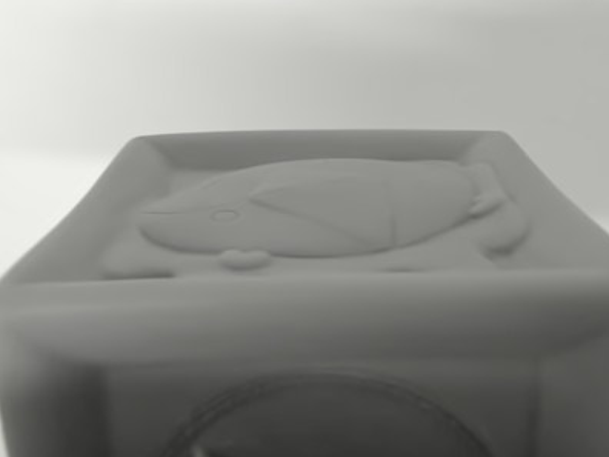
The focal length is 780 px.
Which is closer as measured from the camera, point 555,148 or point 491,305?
point 491,305

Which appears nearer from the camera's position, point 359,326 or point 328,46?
point 359,326

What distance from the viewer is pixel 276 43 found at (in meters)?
0.210

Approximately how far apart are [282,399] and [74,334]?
17mm

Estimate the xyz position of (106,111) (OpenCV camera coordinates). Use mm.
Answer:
(-55, -33, 219)

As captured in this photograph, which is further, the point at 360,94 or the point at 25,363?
the point at 360,94

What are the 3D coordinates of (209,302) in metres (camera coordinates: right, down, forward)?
(-0.008, 0.006, 0.063)

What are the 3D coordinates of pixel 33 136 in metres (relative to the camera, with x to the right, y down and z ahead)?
(-0.076, -0.026, 0.222)

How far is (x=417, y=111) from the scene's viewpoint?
0.703 ft

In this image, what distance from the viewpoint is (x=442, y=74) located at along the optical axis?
21.1 centimetres

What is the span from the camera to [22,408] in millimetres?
66

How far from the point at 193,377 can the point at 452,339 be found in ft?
0.069

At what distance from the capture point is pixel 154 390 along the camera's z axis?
64 millimetres

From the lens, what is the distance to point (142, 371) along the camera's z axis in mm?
63

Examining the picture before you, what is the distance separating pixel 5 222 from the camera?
23.1 centimetres

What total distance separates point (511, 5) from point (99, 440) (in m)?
0.173

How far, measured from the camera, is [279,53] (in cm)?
21.1

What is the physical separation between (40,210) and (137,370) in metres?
0.179

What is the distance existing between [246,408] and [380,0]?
16.1 cm

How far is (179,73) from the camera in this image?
21.4 centimetres
